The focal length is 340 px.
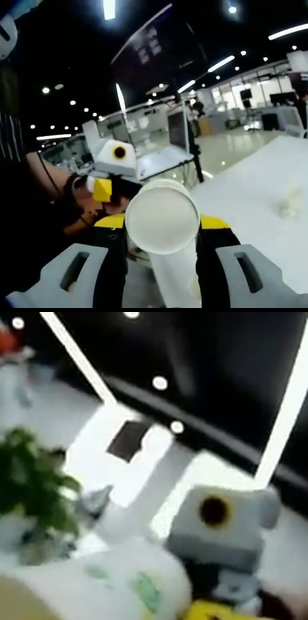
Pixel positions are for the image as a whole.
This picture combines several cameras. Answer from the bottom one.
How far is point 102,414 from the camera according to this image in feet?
20.230

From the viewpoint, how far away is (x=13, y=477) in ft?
2.536

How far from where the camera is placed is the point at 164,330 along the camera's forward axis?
3638mm

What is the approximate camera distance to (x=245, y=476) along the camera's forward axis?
5.543 metres

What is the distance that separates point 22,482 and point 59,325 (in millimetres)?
4101

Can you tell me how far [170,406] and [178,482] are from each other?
1.299m

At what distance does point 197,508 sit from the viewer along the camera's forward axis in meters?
0.262

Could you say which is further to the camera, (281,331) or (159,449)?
(159,449)

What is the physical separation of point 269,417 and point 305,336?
2089 mm

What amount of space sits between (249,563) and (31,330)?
20.850ft

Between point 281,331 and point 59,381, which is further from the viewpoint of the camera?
point 59,381

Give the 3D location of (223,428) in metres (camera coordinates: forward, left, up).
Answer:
(4.996, -1.040, 0.560)

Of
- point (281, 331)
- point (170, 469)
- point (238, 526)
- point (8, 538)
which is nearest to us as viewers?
point (238, 526)

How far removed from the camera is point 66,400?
20.862 ft

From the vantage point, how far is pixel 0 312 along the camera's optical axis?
16.828 ft

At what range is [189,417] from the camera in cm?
515.4

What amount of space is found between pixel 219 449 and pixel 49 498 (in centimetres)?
503.5

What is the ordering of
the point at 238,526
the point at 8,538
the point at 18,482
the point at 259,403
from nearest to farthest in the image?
the point at 238,526 → the point at 18,482 → the point at 8,538 → the point at 259,403

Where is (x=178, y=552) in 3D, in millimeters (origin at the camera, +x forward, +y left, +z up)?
(263, -20, -69)

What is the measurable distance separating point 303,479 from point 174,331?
2.838 meters

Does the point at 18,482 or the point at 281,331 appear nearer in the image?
the point at 18,482

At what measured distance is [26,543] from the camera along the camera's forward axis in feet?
2.954

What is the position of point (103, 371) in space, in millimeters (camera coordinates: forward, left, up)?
(5534, 834, 1601)
